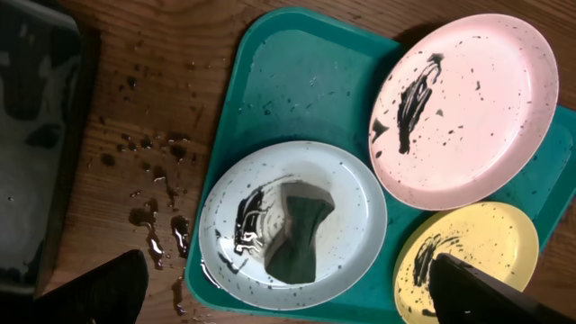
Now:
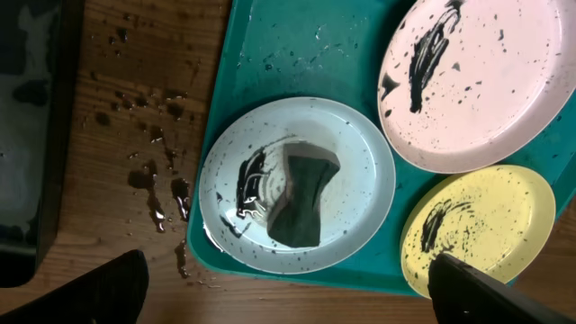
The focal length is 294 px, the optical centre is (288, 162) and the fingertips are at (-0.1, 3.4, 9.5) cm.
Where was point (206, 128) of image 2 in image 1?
[208, 168]
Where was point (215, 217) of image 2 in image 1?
[213, 253]
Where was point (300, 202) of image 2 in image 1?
[298, 240]
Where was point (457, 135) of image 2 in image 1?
[443, 174]
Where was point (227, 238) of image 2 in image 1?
[224, 275]
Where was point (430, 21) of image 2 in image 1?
[414, 73]
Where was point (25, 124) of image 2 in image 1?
[36, 167]
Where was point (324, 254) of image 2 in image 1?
[320, 289]
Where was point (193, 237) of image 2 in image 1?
[191, 273]
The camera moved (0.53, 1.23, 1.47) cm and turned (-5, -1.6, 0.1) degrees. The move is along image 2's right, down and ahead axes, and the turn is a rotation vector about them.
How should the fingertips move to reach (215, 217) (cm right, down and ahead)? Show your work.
In image 1: (213, 253)
Lens distortion: small
Without the rotation = (213, 253) rotated by (5, 1.6, -0.1) degrees = (223, 225)
Disparity in x = 223 - 215 = 8 px, too small to triangulate
Estimated depth ≈ 28.5 cm
Right of the camera = (x - centre x) · depth / focal length = (215 - 288) · 28.5 / 294 = -7.1 cm
Down from the camera = (y - centre y) · depth / focal length = (217 - 162) · 28.5 / 294 = 5.3 cm
From the fingertips = (right, down, depth) - fingertips = (-7.1, 5.3, 28.5) - (-0.1, 3.4, 9.5) = (-7.0, 1.9, 19.0) cm
Is that point where the fingertips would close? no
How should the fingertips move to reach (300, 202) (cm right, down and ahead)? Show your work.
In image 1: (298, 240)
Lens distortion: small
Without the rotation = (298, 240) rotated by (5, 1.6, -0.1) degrees = (306, 213)
Disparity in y = 213 - 202 = 11 px
Pixels from centre = 213 - 162 = 51 px
Depth = (focal length · move down - pixels from centre · move ahead) / disparity = (294 · 1.23 - 51 · 1.47) / 11 = (361.62 - 74.97) / 11 = 286.65 / 11 = 26.1 cm
Right of the camera = (x - centre x) · depth / focal length = (300 - 288) · 26.1 / 294 = 1.1 cm
Down from the camera = (y - centre y) · depth / focal length = (202 - 162) · 26.1 / 294 = 3.6 cm
From the fingertips = (right, down, depth) - fingertips = (1.1, 3.6, 26.1) - (-0.1, 3.4, 9.5) = (1.2, 0.2, 16.6) cm
Is that point where the fingertips would close? no
